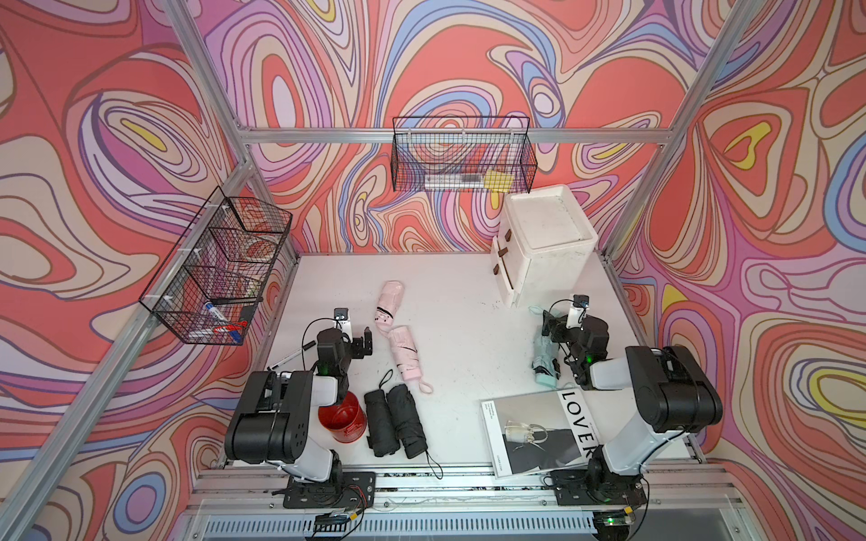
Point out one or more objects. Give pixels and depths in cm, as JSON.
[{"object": "yellow item in basket", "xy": [493, 178], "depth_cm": 92.0}, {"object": "transparent box in basket", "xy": [463, 181], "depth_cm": 83.8}]
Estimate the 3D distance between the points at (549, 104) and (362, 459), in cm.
102.6
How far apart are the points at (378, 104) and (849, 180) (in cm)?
94.3
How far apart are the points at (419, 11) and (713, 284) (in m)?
0.926
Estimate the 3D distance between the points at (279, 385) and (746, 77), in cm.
112.0
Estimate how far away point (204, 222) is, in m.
0.764
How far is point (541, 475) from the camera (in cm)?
77.7
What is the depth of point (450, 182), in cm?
83.8
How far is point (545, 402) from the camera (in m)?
0.837
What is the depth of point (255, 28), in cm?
74.0
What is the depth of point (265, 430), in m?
0.453
